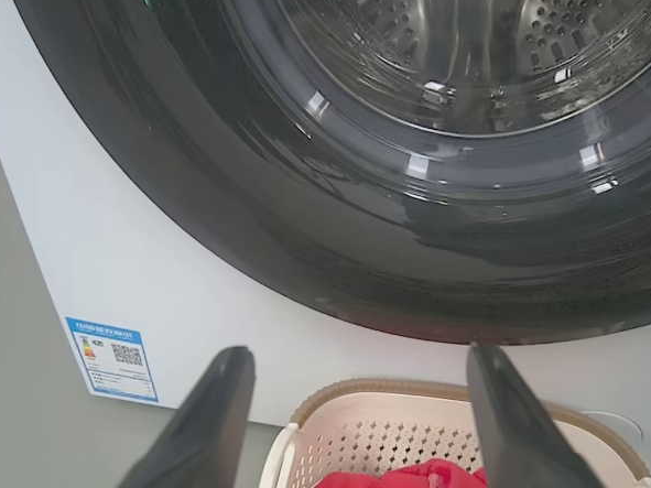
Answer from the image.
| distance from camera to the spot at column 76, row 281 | 44.9 cm |
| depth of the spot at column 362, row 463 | 48.6 cm |
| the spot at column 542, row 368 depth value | 41.4 cm |
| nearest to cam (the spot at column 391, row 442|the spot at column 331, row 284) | the spot at column 331, row 284 |
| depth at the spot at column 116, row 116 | 30.1 cm |
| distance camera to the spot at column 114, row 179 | 37.0 cm |
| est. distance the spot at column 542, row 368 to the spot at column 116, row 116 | 34.9 cm |
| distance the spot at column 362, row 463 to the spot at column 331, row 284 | 22.8 cm |
